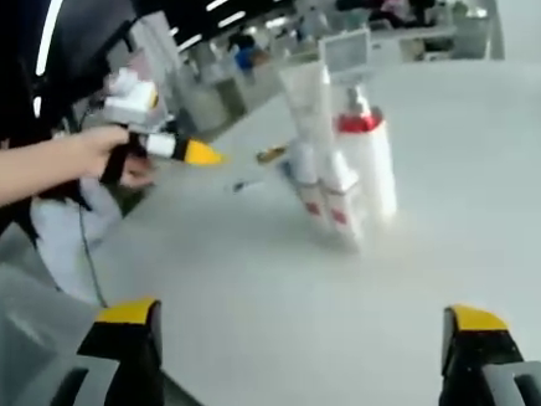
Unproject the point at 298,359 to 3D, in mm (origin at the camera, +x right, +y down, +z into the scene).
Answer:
(21, 134, 196)

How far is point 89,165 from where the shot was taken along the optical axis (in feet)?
0.914

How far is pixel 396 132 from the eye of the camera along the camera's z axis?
0.435 m

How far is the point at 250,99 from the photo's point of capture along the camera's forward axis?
9.910 ft

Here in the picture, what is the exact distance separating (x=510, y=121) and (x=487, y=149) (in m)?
0.135

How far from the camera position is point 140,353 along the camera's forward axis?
2.69 inches

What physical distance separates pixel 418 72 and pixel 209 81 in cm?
319.8

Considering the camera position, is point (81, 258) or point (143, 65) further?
point (143, 65)

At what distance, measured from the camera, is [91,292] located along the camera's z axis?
39.7 cm

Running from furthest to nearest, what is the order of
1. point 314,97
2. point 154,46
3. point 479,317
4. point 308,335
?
point 154,46, point 314,97, point 308,335, point 479,317

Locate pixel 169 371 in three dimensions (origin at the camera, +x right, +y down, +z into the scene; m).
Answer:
(-0.110, 0.178, 0.222)

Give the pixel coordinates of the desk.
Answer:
(526, 199)

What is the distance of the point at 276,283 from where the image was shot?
0.275 meters

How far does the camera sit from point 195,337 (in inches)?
9.90

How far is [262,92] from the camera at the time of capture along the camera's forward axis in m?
2.879

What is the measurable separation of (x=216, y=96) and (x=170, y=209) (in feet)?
10.543

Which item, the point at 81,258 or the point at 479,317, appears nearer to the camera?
the point at 479,317

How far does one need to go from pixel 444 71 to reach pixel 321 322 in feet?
2.793
